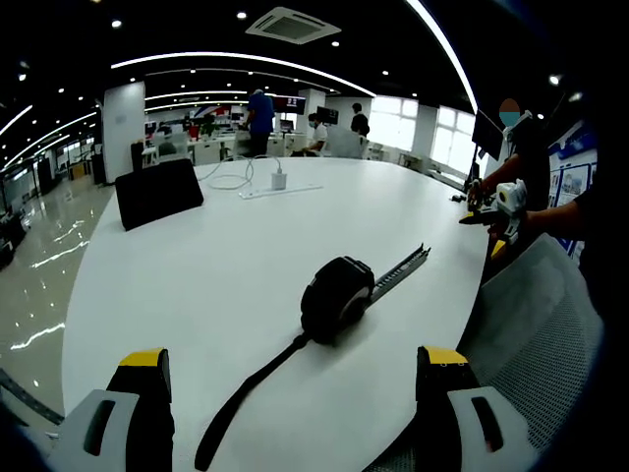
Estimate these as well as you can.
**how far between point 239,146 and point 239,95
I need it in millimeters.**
Approximately 3745 mm.

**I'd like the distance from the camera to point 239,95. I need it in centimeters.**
Approximately 506.8 cm.

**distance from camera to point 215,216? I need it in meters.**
Approximately 0.458 m.

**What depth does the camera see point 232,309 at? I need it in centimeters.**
Approximately 24.8 cm.

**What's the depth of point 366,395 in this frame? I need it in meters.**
Approximately 0.167 m.

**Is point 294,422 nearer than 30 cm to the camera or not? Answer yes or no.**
Yes.

